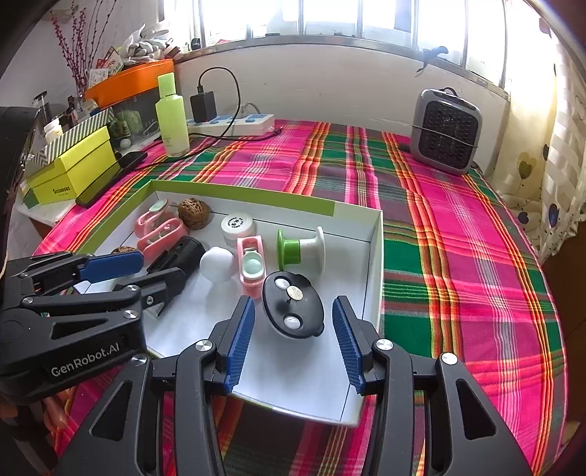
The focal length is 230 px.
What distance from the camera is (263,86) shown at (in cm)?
47.7

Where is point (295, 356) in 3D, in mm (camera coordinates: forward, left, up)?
(124, -2, -67)

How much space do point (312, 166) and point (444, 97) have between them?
243 millimetres

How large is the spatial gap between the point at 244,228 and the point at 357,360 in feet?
0.431

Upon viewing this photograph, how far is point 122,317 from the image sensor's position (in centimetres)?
6.9

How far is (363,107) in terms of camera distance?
461mm

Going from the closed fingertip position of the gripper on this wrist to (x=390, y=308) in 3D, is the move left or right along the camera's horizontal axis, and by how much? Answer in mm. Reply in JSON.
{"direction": "right", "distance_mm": 69}

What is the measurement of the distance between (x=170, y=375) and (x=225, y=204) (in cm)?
16.7

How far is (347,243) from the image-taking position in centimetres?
18.6

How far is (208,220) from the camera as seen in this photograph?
209 millimetres

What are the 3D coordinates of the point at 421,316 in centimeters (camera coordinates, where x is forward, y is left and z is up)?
(13.8, -9.4, -5.1)

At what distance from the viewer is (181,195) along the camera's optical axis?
0.214m

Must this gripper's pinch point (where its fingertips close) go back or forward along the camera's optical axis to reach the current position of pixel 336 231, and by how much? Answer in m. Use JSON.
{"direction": "forward", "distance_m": 0.061}

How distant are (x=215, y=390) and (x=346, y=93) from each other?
594mm

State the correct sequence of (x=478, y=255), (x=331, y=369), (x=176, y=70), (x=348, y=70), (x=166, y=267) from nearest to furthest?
(x=331, y=369) < (x=166, y=267) < (x=478, y=255) < (x=348, y=70) < (x=176, y=70)

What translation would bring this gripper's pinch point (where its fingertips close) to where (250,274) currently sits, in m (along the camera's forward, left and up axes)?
(0.011, 0.027, 0.018)

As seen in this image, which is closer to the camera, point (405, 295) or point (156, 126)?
point (405, 295)

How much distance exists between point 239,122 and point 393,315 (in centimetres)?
40.9

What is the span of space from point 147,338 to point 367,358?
143mm

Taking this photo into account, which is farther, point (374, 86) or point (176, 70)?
point (176, 70)

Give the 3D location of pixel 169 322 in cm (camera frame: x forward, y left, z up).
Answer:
(13.8, 8.7, -5.4)

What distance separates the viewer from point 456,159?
27.2 cm

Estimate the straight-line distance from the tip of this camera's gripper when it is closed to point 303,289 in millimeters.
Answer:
16

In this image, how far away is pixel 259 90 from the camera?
1.595 feet

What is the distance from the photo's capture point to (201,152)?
34.1 cm

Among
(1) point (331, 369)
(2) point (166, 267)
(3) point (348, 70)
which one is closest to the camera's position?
(1) point (331, 369)

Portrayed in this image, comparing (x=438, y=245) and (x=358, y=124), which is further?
(x=358, y=124)
